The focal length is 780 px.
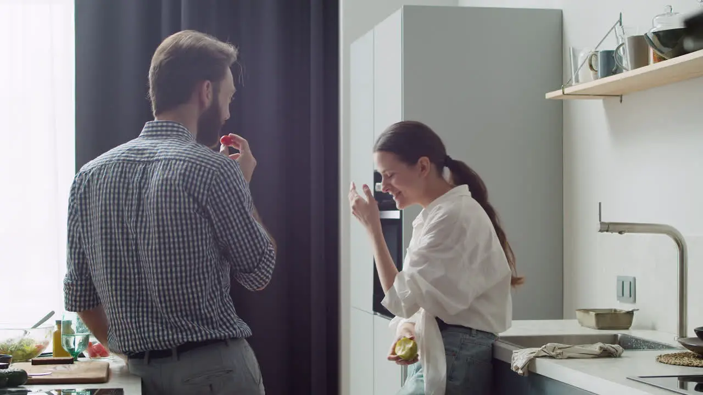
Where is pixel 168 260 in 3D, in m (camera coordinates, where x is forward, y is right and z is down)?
(1.56, -0.36, 0.13)

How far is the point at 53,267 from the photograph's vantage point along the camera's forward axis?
160 inches

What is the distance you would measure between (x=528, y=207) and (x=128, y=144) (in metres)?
1.86

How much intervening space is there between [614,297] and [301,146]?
2.17 metres

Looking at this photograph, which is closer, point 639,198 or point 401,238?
point 639,198

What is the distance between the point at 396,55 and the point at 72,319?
1.59 m

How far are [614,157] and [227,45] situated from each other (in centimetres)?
152

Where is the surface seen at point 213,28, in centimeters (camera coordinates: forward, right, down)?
(425, -75, -92)

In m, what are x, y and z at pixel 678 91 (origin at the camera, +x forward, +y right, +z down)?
(2.34, 0.98, -0.32)

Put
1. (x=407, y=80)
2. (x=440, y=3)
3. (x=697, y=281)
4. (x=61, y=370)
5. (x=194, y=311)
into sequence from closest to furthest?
1. (x=194, y=311)
2. (x=61, y=370)
3. (x=697, y=281)
4. (x=407, y=80)
5. (x=440, y=3)

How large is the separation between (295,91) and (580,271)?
2.06 metres

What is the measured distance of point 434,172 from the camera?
2217 millimetres

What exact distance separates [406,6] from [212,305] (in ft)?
5.97

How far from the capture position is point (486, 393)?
211 centimetres

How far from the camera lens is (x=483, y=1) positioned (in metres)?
3.79

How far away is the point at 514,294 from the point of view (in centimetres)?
306

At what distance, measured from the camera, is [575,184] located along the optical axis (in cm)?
299

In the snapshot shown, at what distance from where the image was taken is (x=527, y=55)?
3.10 m

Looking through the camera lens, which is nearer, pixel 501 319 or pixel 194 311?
pixel 194 311

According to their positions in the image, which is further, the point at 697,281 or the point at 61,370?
the point at 697,281

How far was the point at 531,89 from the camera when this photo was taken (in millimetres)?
3105

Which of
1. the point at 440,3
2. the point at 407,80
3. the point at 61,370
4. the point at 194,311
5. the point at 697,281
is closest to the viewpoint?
the point at 194,311

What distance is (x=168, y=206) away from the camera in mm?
1566
